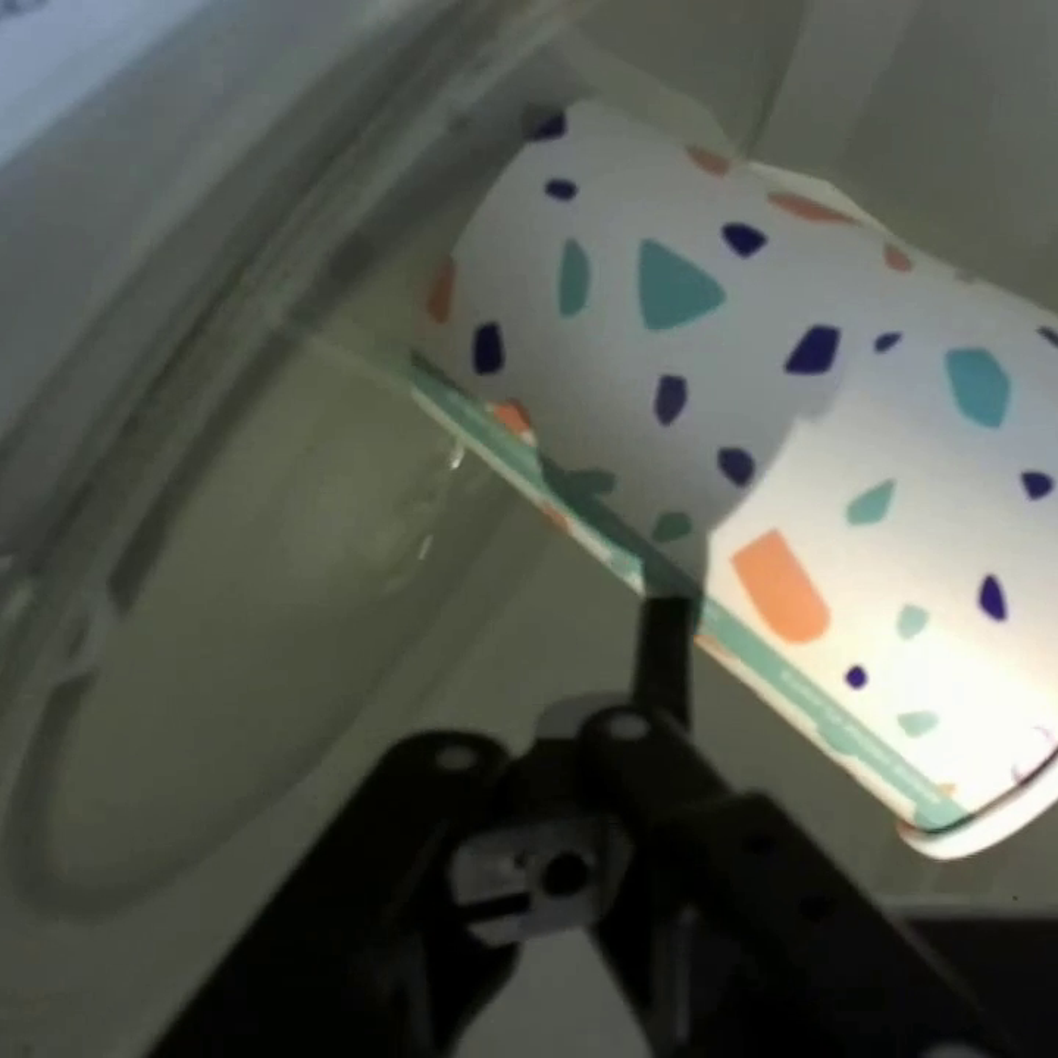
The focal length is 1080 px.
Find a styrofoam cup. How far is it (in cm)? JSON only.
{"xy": [788, 397], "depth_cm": 14.3}
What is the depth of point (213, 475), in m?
0.144
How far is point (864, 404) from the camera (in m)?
0.141
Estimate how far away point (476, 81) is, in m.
0.143
